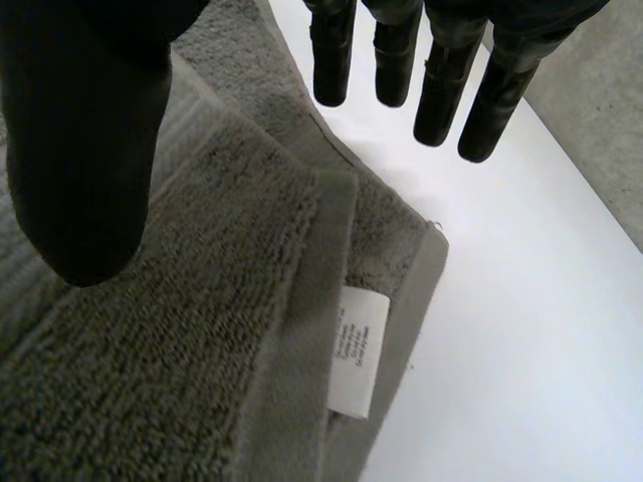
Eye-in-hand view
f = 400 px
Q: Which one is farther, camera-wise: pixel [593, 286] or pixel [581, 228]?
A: Farther: pixel [581, 228]
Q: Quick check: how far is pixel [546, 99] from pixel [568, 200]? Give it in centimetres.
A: Roughly 17.1 cm.
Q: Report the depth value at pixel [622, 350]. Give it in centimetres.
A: The depth is 31.9 cm.
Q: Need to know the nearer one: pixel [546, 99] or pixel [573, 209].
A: Pixel [573, 209], I think.
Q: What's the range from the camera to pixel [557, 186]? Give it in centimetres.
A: Maybe 42.9 cm.
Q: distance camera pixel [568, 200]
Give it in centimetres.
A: 42.7 cm from the camera.
